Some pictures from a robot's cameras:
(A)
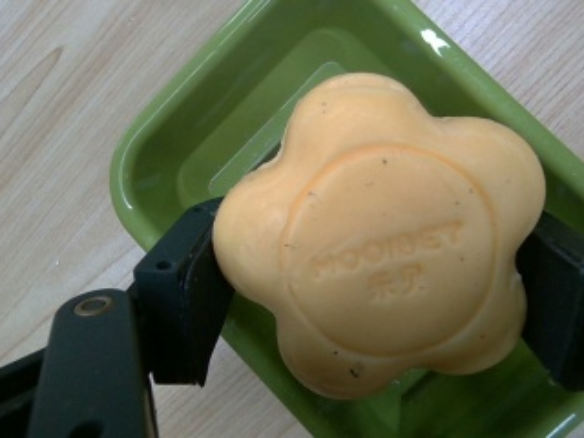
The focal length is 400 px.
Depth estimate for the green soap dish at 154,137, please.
104mm
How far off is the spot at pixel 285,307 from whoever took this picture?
66mm
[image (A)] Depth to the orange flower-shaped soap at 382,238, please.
61mm
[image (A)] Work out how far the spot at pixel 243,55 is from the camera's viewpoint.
104mm
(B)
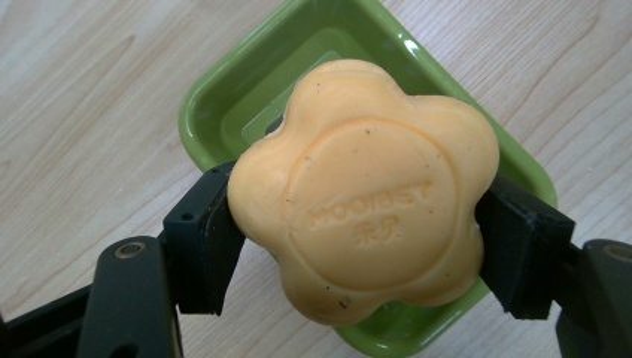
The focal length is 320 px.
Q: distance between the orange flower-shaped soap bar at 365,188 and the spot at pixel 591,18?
162mm
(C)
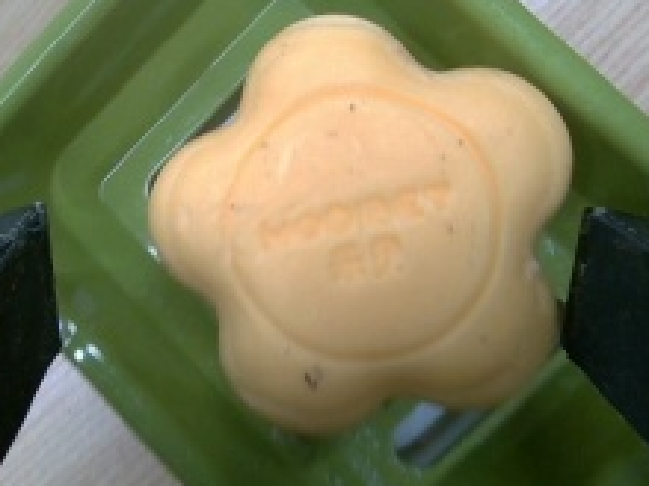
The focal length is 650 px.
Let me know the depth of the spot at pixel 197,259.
79mm
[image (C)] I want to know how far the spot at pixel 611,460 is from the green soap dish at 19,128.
112mm
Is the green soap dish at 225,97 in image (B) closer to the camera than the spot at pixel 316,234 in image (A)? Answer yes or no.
no
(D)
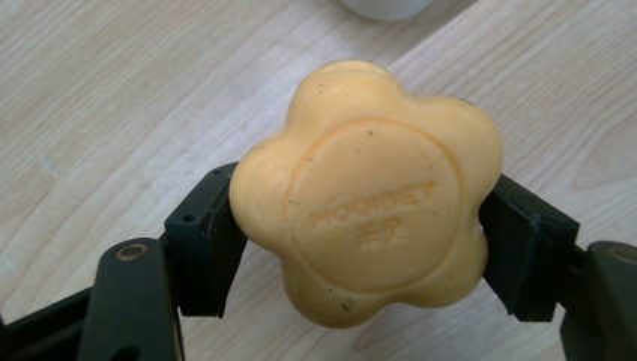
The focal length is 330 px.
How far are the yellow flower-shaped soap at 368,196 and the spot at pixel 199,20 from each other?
109mm
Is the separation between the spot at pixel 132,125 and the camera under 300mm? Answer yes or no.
yes
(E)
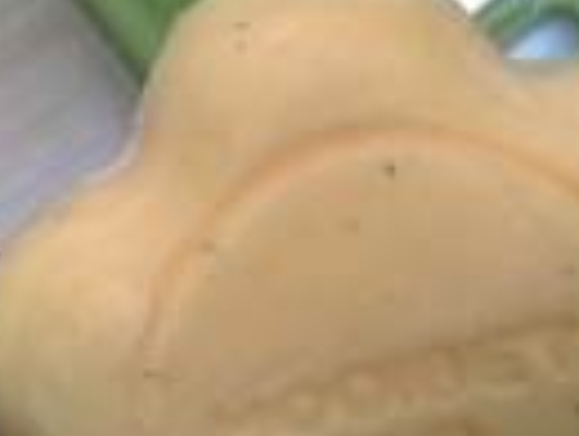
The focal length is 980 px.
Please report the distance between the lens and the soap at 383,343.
64mm
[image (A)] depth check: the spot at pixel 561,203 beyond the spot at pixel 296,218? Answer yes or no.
yes
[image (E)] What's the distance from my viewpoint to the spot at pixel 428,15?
68mm
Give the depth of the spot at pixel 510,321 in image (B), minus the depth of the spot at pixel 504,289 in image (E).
75mm
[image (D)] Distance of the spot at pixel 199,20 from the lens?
128mm
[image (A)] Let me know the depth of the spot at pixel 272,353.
97mm
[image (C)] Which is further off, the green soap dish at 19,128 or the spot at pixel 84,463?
the spot at pixel 84,463
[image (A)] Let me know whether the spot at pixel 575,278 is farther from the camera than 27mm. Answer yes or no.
yes
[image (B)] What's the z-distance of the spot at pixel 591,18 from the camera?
148mm
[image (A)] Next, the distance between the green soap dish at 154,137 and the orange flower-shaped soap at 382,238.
69mm
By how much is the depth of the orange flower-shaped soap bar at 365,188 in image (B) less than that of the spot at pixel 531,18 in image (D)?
59mm
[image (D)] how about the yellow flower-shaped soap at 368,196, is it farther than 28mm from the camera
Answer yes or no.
yes
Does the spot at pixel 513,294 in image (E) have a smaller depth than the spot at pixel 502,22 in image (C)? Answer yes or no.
yes
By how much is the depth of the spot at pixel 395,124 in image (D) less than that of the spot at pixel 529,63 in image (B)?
86mm
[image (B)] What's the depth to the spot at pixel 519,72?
148mm
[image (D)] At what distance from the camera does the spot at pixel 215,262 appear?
71mm
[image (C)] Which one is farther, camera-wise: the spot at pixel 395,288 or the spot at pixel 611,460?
the spot at pixel 611,460
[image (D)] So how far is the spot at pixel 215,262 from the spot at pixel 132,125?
91mm
